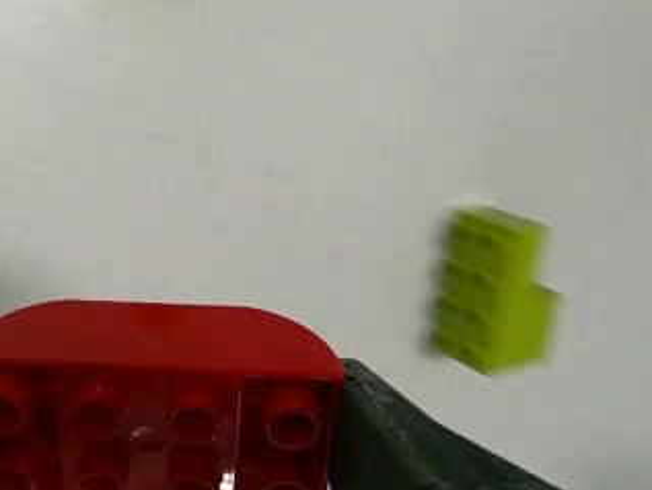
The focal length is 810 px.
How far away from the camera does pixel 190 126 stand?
25.6 centimetres

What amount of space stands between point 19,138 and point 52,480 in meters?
0.119

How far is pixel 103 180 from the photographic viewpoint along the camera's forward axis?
240mm

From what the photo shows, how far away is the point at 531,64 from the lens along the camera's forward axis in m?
0.357

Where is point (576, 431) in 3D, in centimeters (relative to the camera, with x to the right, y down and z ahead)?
(13.9, 10.6, 48.3)

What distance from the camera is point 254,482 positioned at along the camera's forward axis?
13.5 centimetres

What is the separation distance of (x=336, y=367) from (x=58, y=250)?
13.6cm

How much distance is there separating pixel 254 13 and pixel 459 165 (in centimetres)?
12.3

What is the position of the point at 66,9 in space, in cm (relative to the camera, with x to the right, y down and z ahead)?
(-7.2, -6.6, 21.8)

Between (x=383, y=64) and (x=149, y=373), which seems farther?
(x=383, y=64)

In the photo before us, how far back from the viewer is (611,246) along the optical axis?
0.443 m

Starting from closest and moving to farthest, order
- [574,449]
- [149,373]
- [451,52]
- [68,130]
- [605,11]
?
[149,373]
[68,130]
[451,52]
[605,11]
[574,449]

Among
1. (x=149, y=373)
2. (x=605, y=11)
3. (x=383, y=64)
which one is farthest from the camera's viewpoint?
(x=605, y=11)

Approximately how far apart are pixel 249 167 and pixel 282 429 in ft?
0.520

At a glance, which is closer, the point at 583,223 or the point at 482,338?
the point at 482,338

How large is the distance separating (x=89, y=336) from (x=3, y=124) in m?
0.110

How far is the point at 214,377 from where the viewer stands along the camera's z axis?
125mm

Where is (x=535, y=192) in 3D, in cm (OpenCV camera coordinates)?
(9.2, -2.3, 38.7)

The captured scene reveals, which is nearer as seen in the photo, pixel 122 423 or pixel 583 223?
pixel 122 423

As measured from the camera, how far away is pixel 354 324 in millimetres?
334

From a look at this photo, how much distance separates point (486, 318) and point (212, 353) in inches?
9.00

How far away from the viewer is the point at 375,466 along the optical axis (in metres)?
0.110

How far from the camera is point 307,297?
1.023ft
